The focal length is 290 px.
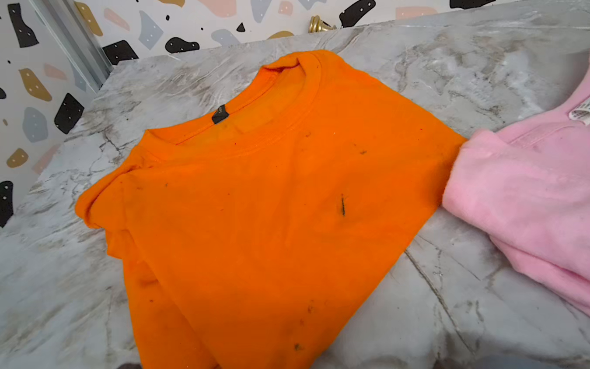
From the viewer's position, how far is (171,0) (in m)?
0.39

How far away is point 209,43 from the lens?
428 millimetres

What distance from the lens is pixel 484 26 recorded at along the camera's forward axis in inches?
14.09

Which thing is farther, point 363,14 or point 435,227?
point 363,14

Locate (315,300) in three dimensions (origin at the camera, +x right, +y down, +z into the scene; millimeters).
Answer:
(12, 61, 161)

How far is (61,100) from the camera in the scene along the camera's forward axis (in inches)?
14.35

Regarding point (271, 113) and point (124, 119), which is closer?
point (271, 113)

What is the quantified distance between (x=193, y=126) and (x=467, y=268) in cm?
26.6

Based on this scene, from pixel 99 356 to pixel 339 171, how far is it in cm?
19.0

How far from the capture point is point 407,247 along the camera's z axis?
0.19 m

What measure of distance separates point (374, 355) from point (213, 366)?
0.278 feet

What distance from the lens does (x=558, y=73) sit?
28.1 cm

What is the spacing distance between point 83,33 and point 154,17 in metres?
0.09

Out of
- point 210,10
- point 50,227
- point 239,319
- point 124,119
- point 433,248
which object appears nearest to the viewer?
point 239,319

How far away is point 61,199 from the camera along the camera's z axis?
0.881ft

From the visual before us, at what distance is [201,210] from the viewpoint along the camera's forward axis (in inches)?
8.12

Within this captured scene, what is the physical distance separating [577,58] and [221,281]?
0.37m

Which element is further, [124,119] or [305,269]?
[124,119]

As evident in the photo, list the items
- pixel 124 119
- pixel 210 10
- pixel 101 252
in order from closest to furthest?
pixel 101 252
pixel 124 119
pixel 210 10

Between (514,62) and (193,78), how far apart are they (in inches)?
13.95

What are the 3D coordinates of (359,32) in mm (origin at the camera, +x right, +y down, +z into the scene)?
(82, -181, 391)

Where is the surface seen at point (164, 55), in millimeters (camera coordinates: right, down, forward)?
(-191, -174, 435)

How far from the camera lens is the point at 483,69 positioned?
0.30 metres
